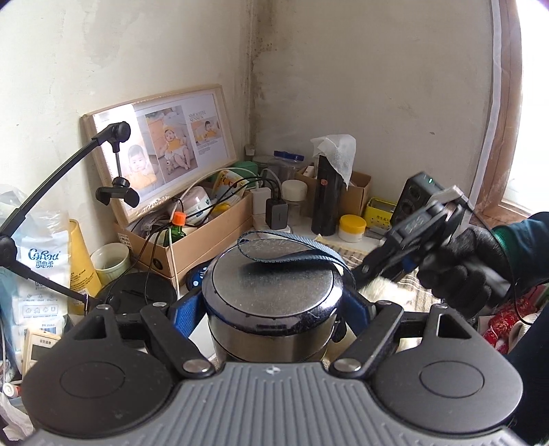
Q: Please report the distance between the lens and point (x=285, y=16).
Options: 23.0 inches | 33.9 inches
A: 23.0 inches
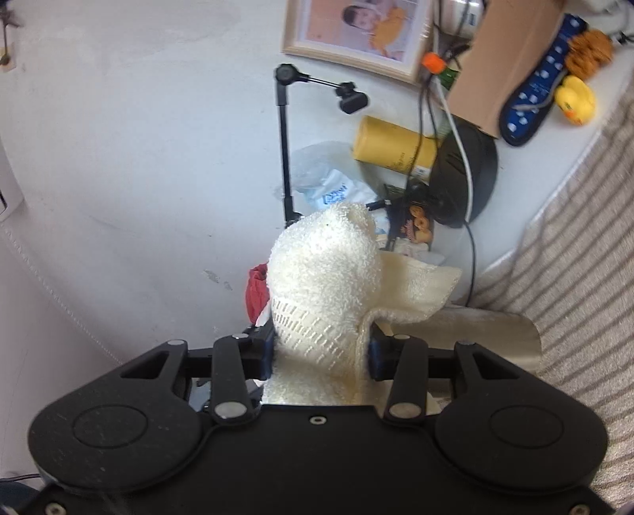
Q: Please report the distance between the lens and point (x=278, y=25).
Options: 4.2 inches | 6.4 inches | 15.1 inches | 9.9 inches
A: 15.1 inches
